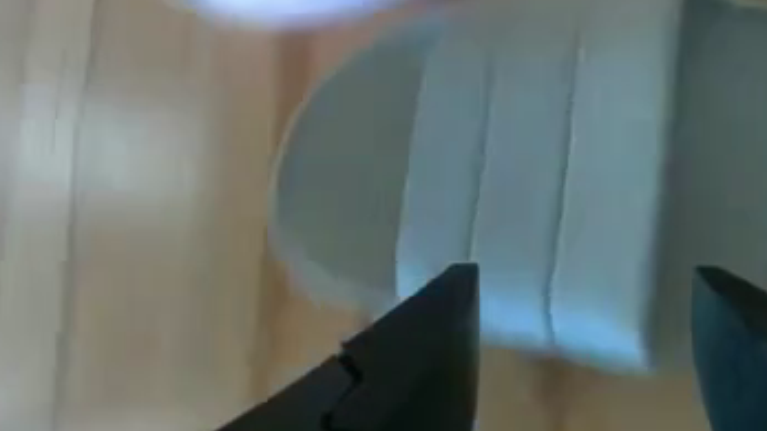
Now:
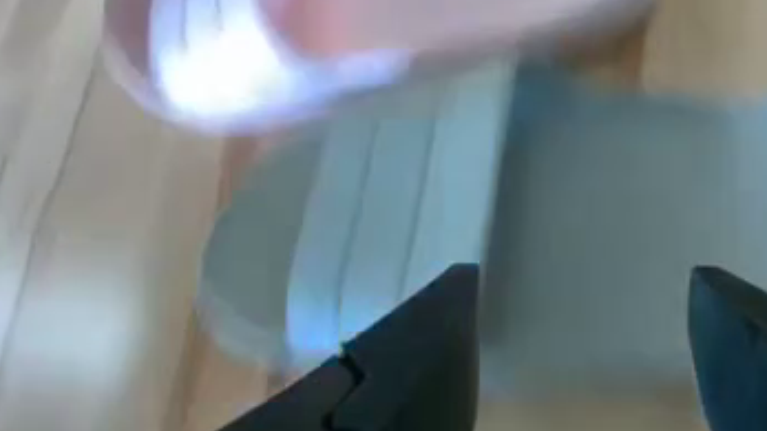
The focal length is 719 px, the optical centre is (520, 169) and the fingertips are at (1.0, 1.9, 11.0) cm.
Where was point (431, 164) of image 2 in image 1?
[576, 95]
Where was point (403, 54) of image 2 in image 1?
out of view
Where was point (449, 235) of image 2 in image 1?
[609, 177]
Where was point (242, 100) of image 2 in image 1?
out of view
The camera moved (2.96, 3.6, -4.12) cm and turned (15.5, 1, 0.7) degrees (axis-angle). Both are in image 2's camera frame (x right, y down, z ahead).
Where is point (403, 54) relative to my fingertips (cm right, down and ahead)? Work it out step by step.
Same point in image 1: out of view, so can't triangulate
Depth ~ 25.8 cm
Right of the camera = (x - centre x) * depth / focal length = (403 - 520) * 25.8 / 719 = -4.2 cm
Down from the camera = (y - centre y) * depth / focal length = (54 - 169) * 25.8 / 719 = -4.1 cm
Offset = (right, down, depth) - fingertips = (-4.2, -4.1, 25.8) - (1.0, 1.9, 11.0) = (-5.2, -6.0, 14.8) cm
If I closed now, would that point be between the fingertips? no
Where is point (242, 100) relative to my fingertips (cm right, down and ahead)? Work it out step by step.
Same point in image 1: out of view, so can't triangulate
Depth ~ 27.5 cm
Right of the camera = (x - centre x) * depth / focal length = (242 - 520) * 27.5 / 719 = -10.6 cm
Down from the camera = (y - centre y) * depth / focal length = (100 - 169) * 27.5 / 719 = -2.6 cm
Offset = (right, down, depth) - fingertips = (-10.6, -2.6, 27.5) - (1.0, 1.9, 11.0) = (-11.6, -4.5, 16.5) cm
If I closed now, would that point be between the fingertips? no
